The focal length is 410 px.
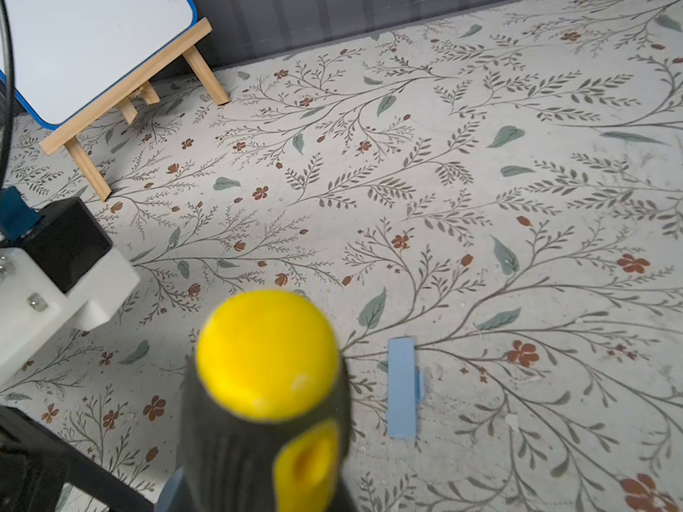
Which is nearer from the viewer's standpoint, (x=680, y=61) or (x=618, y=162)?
(x=618, y=162)

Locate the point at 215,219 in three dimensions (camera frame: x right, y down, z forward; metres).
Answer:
(-0.129, -0.035, 0.397)

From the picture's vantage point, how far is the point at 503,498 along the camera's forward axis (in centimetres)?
23.8

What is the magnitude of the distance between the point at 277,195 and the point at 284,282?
98 mm

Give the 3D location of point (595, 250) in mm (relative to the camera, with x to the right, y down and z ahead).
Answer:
(166, -5, 313)

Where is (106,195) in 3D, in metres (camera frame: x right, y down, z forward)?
(-0.280, -0.067, 0.443)

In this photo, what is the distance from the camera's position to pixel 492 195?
0.36 metres

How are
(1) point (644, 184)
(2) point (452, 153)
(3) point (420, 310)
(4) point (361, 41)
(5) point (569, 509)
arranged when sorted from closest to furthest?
(5) point (569, 509)
(3) point (420, 310)
(1) point (644, 184)
(2) point (452, 153)
(4) point (361, 41)

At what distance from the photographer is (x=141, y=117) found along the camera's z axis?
1.774ft

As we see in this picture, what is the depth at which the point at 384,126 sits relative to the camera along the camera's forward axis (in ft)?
1.41

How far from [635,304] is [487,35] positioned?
12.71 inches

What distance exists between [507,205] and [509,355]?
11.8cm

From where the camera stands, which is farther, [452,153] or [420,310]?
[452,153]

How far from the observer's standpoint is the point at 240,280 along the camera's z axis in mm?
347

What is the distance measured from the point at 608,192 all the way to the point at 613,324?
0.338 feet

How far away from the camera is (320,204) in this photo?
15.08 inches

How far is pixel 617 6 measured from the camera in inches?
18.31

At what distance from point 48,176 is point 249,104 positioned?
29.9 centimetres

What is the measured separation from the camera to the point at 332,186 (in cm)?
39.3

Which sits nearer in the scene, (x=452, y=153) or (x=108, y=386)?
(x=108, y=386)

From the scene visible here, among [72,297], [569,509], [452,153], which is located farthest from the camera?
[452,153]

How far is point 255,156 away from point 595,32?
357mm

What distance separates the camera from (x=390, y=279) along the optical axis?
325 millimetres
